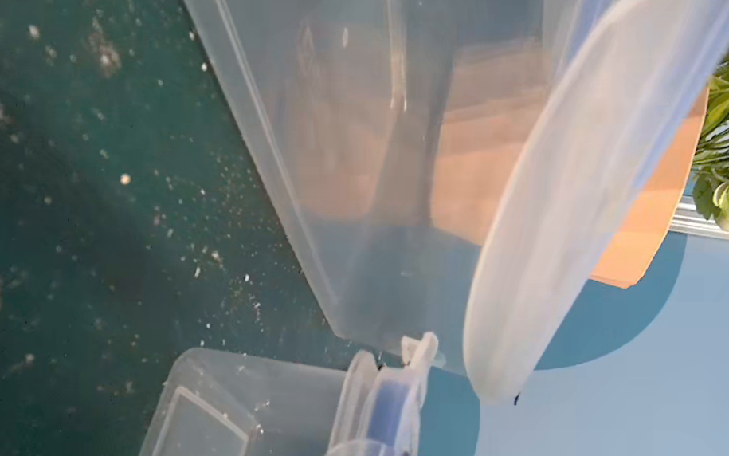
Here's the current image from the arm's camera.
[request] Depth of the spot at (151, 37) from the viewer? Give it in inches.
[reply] 3.7 in
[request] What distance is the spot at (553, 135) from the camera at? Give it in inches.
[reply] 3.5 in
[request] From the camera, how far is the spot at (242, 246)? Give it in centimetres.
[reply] 14.0 cm
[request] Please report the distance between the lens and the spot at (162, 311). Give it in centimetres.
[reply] 10.8 cm
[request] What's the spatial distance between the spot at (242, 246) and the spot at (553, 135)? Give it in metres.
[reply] 0.082 m
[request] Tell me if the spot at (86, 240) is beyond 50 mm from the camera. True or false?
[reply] True
